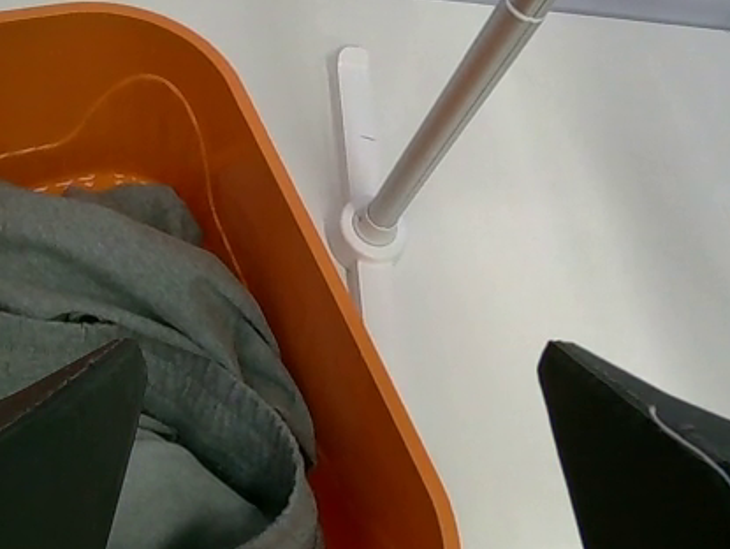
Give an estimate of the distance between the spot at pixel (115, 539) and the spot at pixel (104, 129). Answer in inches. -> ~10.2 in.
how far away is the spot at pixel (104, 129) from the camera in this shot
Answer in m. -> ~0.447 m.
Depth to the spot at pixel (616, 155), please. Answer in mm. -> ~674 mm.
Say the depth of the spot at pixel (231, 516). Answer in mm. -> ~341 mm.
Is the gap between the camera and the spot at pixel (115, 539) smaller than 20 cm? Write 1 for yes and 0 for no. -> 0
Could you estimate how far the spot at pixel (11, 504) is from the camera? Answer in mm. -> ~90 mm.
